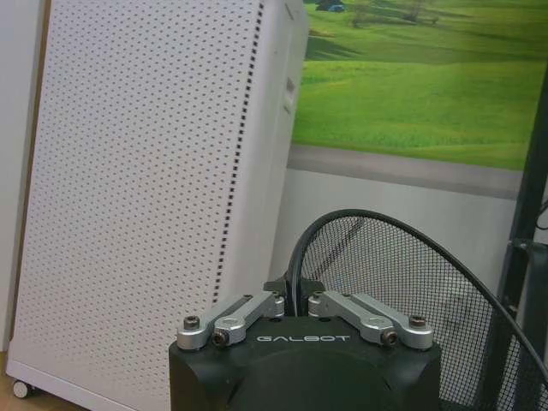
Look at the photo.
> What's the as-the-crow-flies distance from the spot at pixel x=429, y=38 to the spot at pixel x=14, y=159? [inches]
The distance separating the spot at pixel x=429, y=38 and the spot at pixel x=14, y=159 is roughly 47.9 inches.
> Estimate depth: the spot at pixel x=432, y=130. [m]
Looking through the camera, the spot at pixel x=432, y=130 is about 1.027 meters away.
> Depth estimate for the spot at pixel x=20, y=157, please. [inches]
From the lens, the spot at pixel x=20, y=157 is about 33.2 inches away.
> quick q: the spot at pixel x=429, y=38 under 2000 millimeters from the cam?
Yep.
